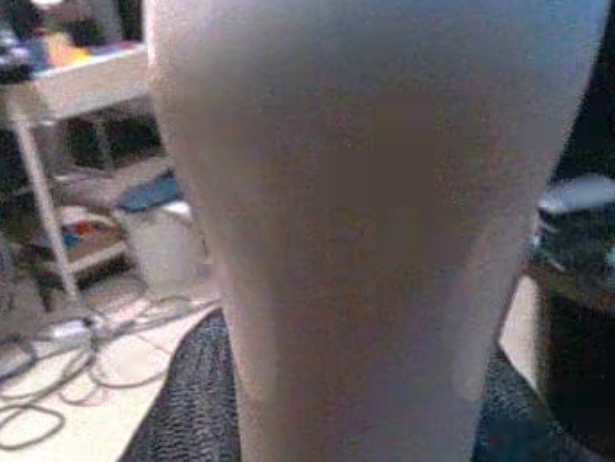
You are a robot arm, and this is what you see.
Of the surface at column 428, row 129 and the surface at column 590, row 295, nearest the camera position is the surface at column 428, row 129.
From the viewpoint of this photo, the surface at column 594, row 200 is 44 in away.
Straight-line distance, the surface at column 428, row 129 to the surface at column 590, row 295: 38 in.
A string stretched from the surface at column 594, row 200 to the surface at column 334, row 113 would measure 45 in.
